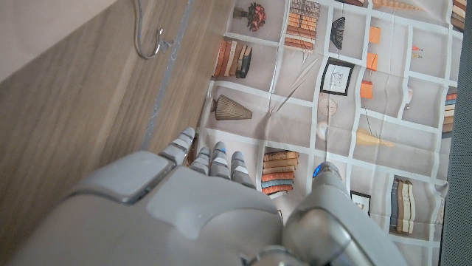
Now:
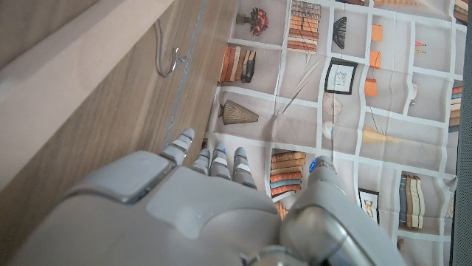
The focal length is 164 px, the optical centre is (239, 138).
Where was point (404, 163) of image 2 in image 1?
[397, 167]
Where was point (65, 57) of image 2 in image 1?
out of view
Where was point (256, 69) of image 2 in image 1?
[251, 65]
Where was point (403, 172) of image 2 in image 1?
[396, 176]
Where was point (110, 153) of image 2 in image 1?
[73, 135]
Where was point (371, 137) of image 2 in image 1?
[365, 139]
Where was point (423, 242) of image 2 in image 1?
[413, 247]
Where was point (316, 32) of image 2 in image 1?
[314, 31]
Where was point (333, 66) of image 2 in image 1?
[330, 66]
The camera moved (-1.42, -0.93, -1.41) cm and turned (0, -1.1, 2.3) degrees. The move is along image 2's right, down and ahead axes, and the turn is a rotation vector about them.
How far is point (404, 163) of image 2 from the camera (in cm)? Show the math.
Match in image 1: (397, 167)
Lens distortion: small
Without the rotation = (397, 167) rotated by (0, 1.1, -2.3) degrees = (404, 161)
Disparity in y = 161 - 163 = -2 px, too small to triangulate
Depth ~ 55.5 cm
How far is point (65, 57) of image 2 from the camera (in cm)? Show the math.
Match in image 1: out of view, so can't triangulate
Depth ~ 8.6 cm
